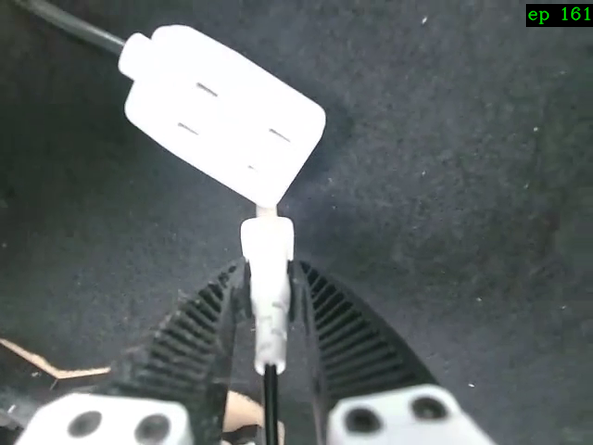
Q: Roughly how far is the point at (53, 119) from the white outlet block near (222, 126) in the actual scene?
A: 5.6 cm
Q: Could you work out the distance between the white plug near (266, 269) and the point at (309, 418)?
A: 9.7 cm
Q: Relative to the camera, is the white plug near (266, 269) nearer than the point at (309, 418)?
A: yes
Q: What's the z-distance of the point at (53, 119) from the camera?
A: 12.9 cm
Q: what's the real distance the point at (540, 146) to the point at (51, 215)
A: 15.9 cm
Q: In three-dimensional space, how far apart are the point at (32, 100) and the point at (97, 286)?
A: 6.8 cm
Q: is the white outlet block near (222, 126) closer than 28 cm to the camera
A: yes
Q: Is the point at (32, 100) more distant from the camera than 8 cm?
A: yes
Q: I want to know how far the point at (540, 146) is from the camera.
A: 12.7 cm
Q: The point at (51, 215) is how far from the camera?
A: 14.4 cm
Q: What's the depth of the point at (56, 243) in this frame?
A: 14.9 cm
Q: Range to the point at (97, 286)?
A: 15.7 cm
